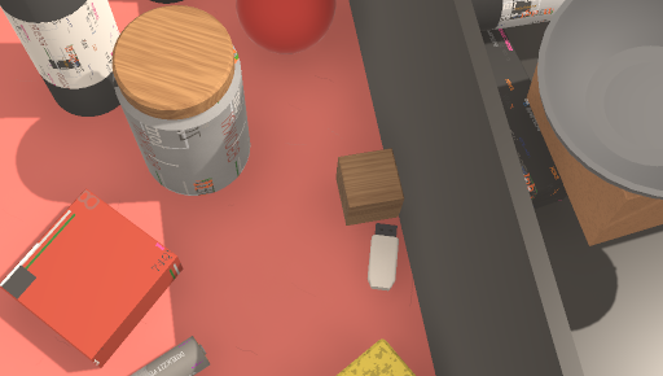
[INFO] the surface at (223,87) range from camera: 432 millimetres
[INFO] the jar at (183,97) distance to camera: 423 millimetres
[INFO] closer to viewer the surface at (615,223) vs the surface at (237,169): the surface at (615,223)
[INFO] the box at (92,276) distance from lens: 479 millimetres
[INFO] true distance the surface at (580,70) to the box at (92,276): 304 millimetres
